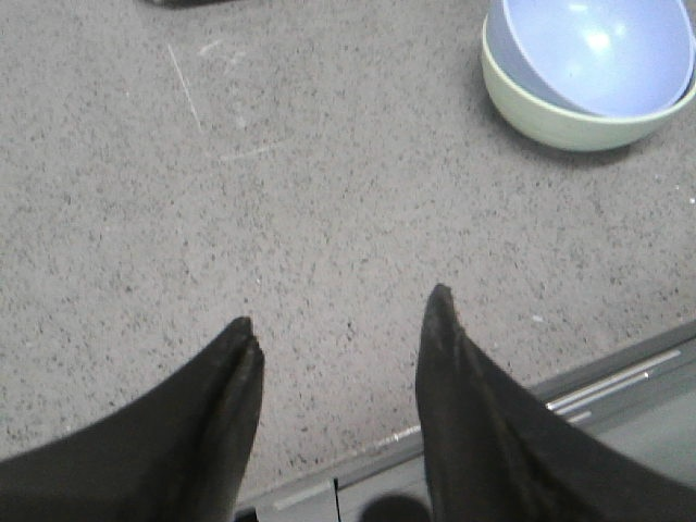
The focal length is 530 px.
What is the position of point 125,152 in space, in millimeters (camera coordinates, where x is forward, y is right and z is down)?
(358, -149, -56)

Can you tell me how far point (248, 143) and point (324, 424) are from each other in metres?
0.192

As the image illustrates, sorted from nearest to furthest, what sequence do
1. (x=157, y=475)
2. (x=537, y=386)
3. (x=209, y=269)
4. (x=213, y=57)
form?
(x=157, y=475) < (x=537, y=386) < (x=209, y=269) < (x=213, y=57)

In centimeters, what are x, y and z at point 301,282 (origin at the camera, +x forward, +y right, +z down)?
(30.7, -2.7, 2.6)

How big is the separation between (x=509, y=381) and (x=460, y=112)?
0.312 meters

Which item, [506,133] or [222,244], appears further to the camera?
[506,133]

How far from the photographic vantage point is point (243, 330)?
0.106 m

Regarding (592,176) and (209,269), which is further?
(592,176)

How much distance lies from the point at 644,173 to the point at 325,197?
0.206 m

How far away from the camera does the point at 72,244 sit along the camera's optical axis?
321 millimetres

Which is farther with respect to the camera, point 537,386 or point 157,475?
point 537,386

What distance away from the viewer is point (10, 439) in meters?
0.262

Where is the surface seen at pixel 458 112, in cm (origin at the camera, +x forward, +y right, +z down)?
(37.6, 7.7, -8.7)

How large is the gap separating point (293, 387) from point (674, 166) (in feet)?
0.921

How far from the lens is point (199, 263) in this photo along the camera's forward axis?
313 mm

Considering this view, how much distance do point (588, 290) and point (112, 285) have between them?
27.0 cm

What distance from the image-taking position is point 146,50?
41.2 centimetres

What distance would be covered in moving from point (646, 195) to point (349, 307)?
20.2cm

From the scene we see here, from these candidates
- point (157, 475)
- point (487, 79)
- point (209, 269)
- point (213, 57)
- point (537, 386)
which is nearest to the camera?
point (157, 475)

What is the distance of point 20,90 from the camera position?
1.279 feet

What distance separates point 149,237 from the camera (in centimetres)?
32.3

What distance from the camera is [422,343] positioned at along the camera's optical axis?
126 mm

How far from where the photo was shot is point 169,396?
8.1 centimetres
